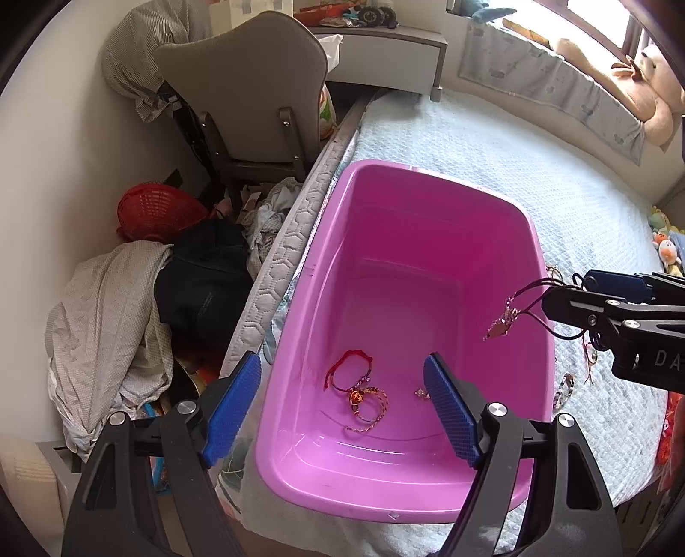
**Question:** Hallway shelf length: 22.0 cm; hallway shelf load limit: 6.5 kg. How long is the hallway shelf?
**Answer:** 22.0 cm

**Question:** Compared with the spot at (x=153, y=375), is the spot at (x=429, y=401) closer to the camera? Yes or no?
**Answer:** Yes.

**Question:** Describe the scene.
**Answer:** A pink plastic tub sits on a bed with a pale blue quilted cover, with a few pieces of jewelry inside it. Black gripper arms with blue pads reach in from the edges, and one at the right has a dark cord bracelet hanging from it. Around the bed are a chair, piled clothes, a red basket and plush toys by the window.

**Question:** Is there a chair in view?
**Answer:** Yes, there is.

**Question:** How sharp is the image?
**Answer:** Mostly clear and sharp.

